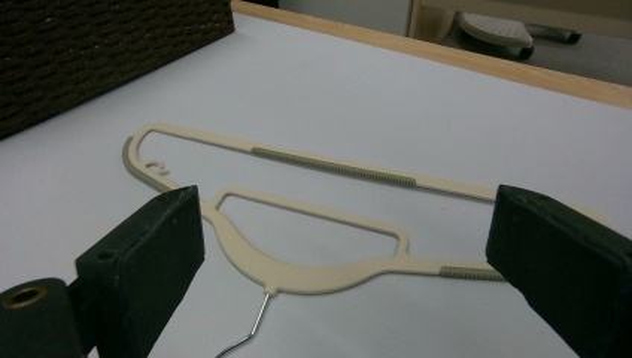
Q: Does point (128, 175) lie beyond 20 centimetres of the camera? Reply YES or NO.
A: YES
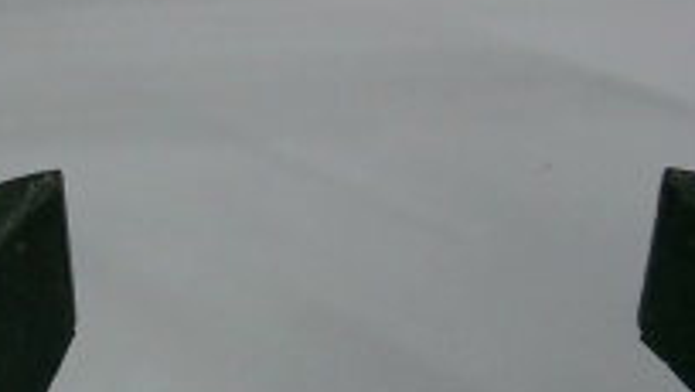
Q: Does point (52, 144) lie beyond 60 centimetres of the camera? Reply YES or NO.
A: NO
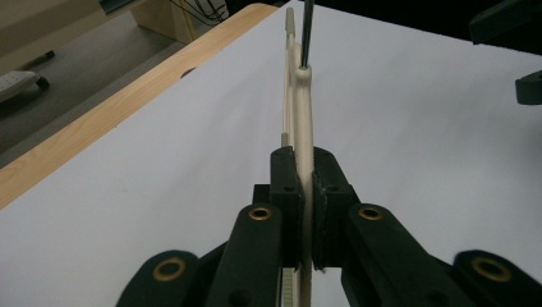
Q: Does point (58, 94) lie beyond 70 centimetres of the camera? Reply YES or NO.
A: YES
